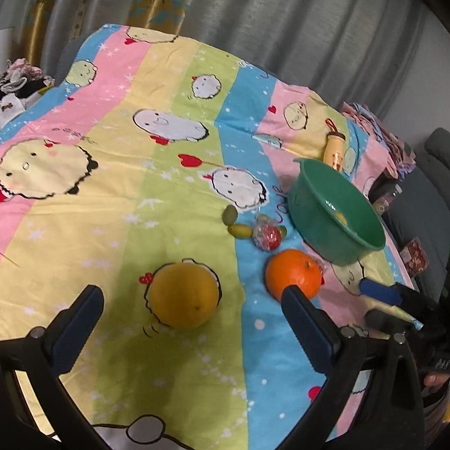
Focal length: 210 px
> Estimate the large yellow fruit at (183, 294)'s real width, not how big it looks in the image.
~0.051 metres.
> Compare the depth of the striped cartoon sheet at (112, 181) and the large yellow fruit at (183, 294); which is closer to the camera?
The large yellow fruit.
